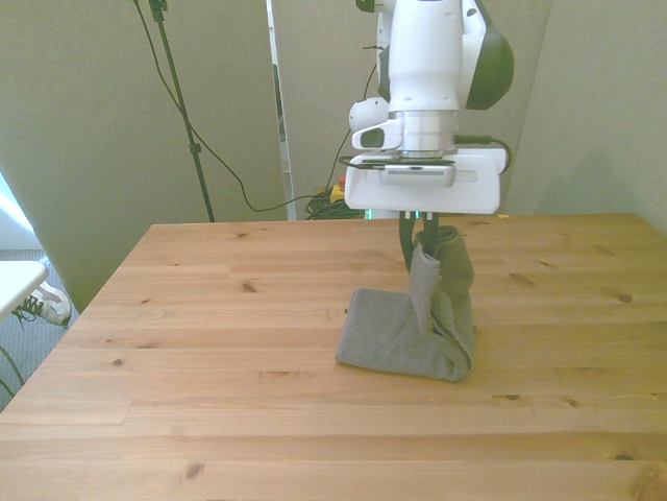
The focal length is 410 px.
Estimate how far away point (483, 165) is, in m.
0.495
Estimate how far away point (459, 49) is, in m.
0.459
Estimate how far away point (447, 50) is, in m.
0.452
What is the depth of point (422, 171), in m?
0.519
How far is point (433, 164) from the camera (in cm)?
50.2
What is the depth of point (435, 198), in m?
0.523
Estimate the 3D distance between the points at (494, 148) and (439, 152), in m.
0.067
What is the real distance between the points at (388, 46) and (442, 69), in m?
0.104
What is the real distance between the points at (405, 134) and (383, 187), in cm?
7.8
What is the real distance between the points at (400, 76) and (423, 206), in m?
0.160
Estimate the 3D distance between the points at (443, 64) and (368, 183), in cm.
16.5
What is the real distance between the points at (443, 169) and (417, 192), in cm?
4.3
